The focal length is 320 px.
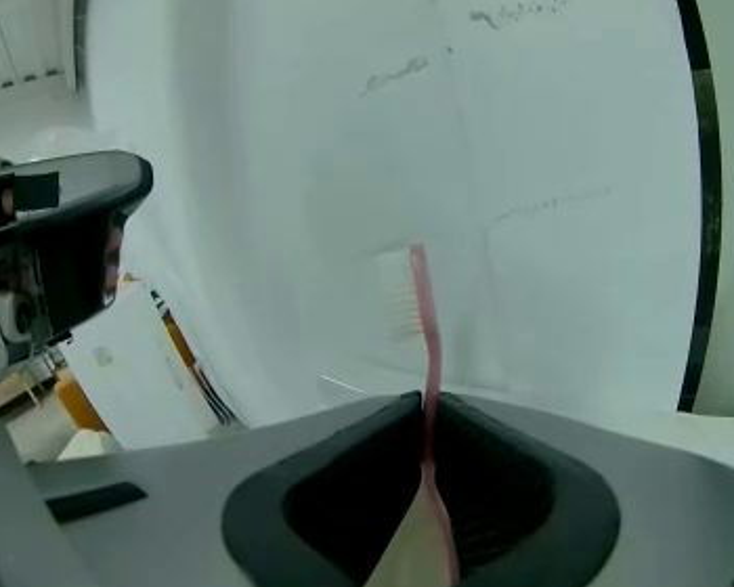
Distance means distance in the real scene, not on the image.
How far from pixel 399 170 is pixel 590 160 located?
0.101 m

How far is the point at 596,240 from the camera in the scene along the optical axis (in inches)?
4.23

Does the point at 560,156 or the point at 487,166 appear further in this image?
the point at 487,166

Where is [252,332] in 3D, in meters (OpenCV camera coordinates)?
(-0.184, 0.064, 0.517)

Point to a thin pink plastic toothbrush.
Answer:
(420, 323)

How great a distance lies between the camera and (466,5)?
9.6 centimetres

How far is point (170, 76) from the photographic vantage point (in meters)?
0.372

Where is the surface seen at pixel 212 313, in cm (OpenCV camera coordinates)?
(-33.8, 4.8, 69.4)

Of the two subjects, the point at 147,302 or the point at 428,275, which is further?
the point at 147,302

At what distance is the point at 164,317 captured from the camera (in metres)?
1.436

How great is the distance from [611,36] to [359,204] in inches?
6.49

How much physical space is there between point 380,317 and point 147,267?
1119 mm

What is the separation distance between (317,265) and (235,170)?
149 millimetres

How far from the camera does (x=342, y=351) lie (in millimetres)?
317

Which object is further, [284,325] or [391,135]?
[284,325]

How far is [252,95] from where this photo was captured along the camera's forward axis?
240 millimetres

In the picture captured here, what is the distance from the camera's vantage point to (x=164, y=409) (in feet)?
3.240

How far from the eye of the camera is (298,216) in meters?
0.265
